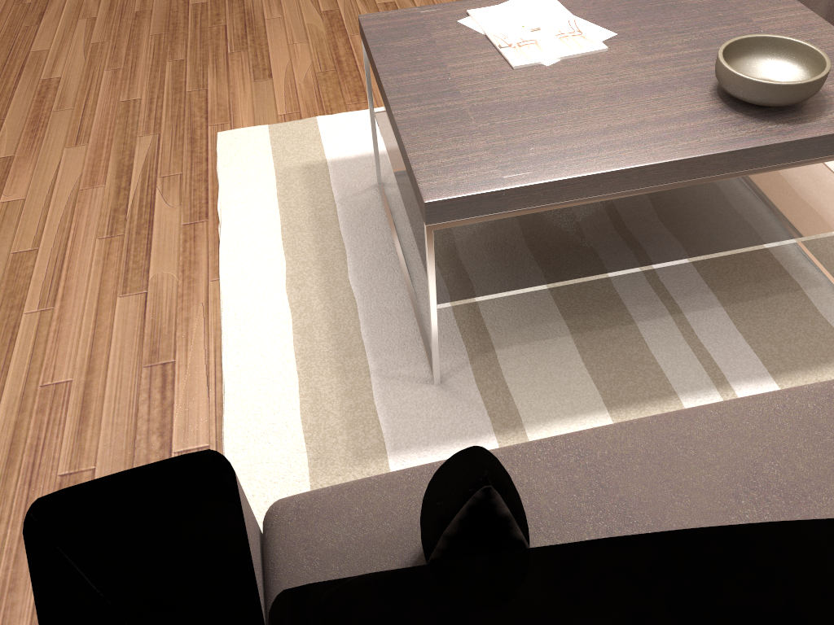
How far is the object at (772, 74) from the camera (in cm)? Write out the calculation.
Edge pixels: (715, 64), (827, 76)
True size ≈ 23.9 cm
Size in the image = sqrt((827 - 715)^2 + (76 - 64)^2) = 113 px
Focal length ≈ 720 px
Distance from the camera = focal length * true size / size in the image = 720 * 23.9 / 113 = 152.3 cm
